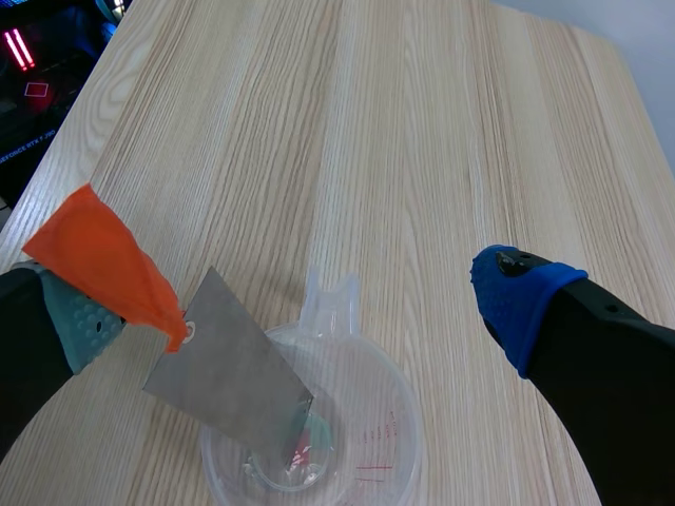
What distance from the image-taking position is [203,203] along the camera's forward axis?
0.31m

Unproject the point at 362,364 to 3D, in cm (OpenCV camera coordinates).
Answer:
(0.9, 5.5, 20.1)

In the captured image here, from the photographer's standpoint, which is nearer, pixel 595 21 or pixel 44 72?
pixel 595 21

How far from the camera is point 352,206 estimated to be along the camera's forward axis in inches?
13.44

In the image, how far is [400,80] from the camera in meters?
0.43

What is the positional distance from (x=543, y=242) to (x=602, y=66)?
321mm

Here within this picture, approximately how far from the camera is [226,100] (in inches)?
14.33

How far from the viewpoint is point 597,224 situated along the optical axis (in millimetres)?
393

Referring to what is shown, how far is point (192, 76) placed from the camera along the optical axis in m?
0.37

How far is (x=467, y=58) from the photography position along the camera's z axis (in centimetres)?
47.2

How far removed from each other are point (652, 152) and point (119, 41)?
57.0cm

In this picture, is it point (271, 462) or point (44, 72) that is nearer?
point (271, 462)

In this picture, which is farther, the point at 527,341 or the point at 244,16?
the point at 244,16

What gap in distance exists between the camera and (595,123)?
0.47 metres

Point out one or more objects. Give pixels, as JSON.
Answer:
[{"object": "clear plastic beaker", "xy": [391, 421]}, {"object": "grey metal sheet", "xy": [226, 373]}]

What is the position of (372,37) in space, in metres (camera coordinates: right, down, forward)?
(0.032, -0.235, 0.452)

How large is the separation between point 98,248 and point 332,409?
20.5 centimetres

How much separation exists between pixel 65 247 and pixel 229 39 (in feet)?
1.25
